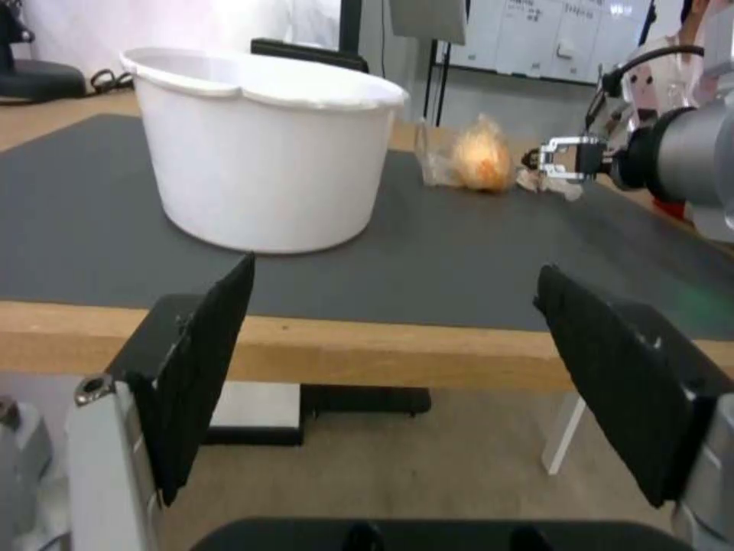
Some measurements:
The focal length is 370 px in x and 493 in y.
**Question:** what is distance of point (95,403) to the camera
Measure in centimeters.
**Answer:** Approx. 7.3 centimeters.

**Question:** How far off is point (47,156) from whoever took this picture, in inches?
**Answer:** Approx. 14.7 inches.

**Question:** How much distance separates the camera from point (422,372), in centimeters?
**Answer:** Approx. 24.4 centimeters.

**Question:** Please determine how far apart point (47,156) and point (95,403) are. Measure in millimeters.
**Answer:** Approx. 420 millimeters.

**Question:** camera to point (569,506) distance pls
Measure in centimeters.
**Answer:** Approx. 111.6 centimeters.

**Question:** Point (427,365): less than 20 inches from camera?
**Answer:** Yes.

